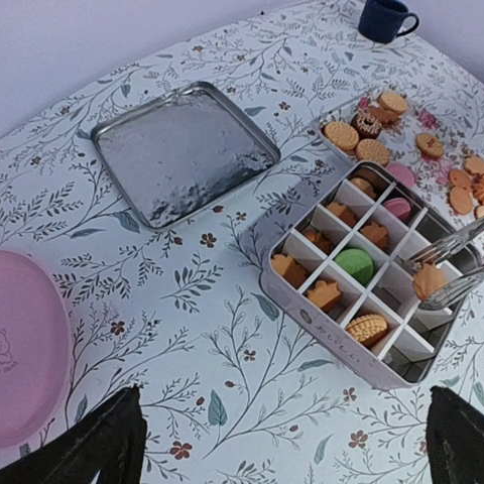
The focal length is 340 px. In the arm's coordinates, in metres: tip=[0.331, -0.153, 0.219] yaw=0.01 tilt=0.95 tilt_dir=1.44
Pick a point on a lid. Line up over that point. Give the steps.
Lid: at (17, 342)
Where the gripper would land: (239, 406)
Offset right in the picture ≈ -0.224 m
Offset up in the picture ≈ 0.030 m
Picture right, in the arm's axes = (cos(yaw), sin(yaw)) = (cos(0.01), sin(0.01)) = (1.000, 0.010)
Picture up, in the arm's axes = (-sin(yaw), cos(yaw)) = (-0.010, 1.000)
Move = offset right · picture right + offset up · picture up = -0.224 · (1.000, 0.010) + 0.030 · (-0.010, 1.000) = (-0.224, 0.028) m
New position = tip + move = (0.331, -0.153) + (-0.224, 0.028) = (0.107, -0.125) m
Distance to move = √((-0.224)² + 0.028²) = 0.226 m
Lined up before the move (within 0.02 m)? 0.226 ≥ 0.02, so no
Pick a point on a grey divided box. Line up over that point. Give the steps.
Grey divided box: at (411, 333)
Where the gripper would land: (239, 406)
Offset right in the picture ≈ 0.148 m
Offset up in the picture ≈ 0.062 m
Picture right, in the arm's axes = (cos(yaw), sin(yaw)) = (cos(0.01), sin(0.01)) = (1.000, 0.010)
Picture up, in the arm's axes = (-sin(yaw), cos(yaw)) = (-0.010, 1.000)
Move = offset right · picture right + offset up · picture up = 0.148 · (1.000, 0.010) + 0.062 · (-0.010, 1.000) = (0.147, 0.063) m
New position = tip + move = (0.331, -0.153) + (0.147, 0.063) = (0.478, -0.090) m
Distance to move = √(0.147² + 0.063²) = 0.160 m
Lined up before the move (within 0.02 m)? 0.160 ≥ 0.02, so no
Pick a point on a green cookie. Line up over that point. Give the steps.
Green cookie: at (355, 261)
Where the gripper would land: (239, 406)
Offset right in the picture ≈ 0.102 m
Offset up in the picture ≈ 0.135 m
Picture right, in the arm's axes = (cos(yaw), sin(yaw)) = (cos(0.01), sin(0.01)) = (1.000, 0.010)
Picture up, in the arm's axes = (-sin(yaw), cos(yaw)) = (-0.010, 1.000)
Move = offset right · picture right + offset up · picture up = 0.102 · (1.000, 0.010) + 0.135 · (-0.010, 1.000) = (0.101, 0.136) m
New position = tip + move = (0.331, -0.153) + (0.101, 0.136) = (0.432, -0.017) m
Distance to move = √(0.101² + 0.136²) = 0.169 m
Lined up before the move (within 0.02 m)? 0.169 ≥ 0.02, so no
